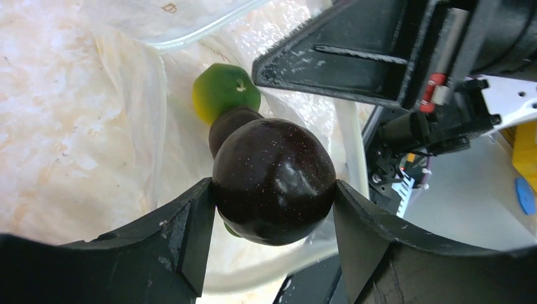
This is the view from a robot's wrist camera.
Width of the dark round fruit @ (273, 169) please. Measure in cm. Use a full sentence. Width-wise, the dark round fruit @ (273, 169) comes in at 5.9 centimeters.
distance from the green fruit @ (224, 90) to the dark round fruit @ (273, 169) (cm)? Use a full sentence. The real-world distance between the green fruit @ (224, 90) and the dark round fruit @ (273, 169) is approximately 15.3 centimeters.
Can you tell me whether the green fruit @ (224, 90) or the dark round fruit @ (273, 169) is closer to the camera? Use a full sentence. Between the green fruit @ (224, 90) and the dark round fruit @ (273, 169), the one closer to the camera is the dark round fruit.
